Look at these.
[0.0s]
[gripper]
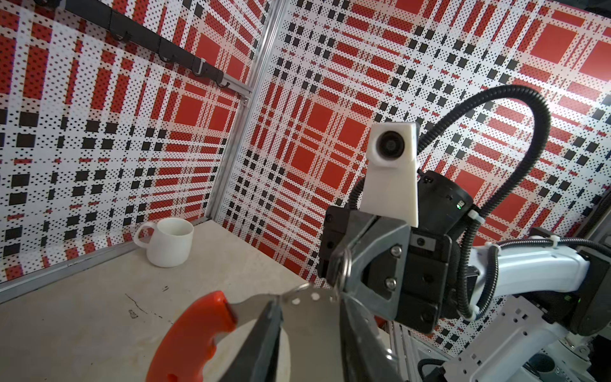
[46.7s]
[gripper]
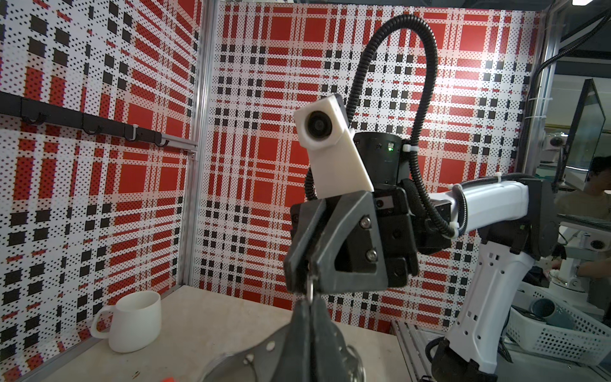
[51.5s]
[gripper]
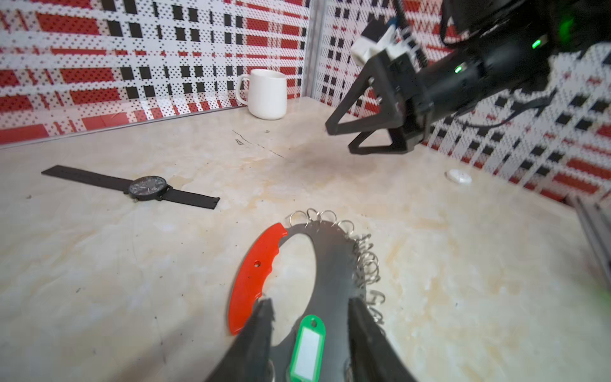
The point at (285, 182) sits 0.339 meters from the camera.
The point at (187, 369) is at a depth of 0.151 meters.
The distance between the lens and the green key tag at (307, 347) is 0.172 meters.
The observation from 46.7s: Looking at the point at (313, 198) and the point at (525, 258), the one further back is the point at (525, 258).
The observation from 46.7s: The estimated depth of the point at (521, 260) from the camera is 0.353 meters.
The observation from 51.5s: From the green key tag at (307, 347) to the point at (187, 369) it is 0.087 meters.
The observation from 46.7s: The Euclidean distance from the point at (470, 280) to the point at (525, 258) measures 0.370 meters.
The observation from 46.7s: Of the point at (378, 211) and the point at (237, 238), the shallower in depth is the point at (378, 211).
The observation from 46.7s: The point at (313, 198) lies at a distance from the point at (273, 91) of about 0.618 meters.
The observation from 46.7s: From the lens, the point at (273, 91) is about 0.724 meters away.
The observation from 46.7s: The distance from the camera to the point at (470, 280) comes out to 0.659 meters.
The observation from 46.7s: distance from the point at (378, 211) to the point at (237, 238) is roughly 0.701 meters
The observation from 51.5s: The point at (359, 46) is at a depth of 0.269 meters.
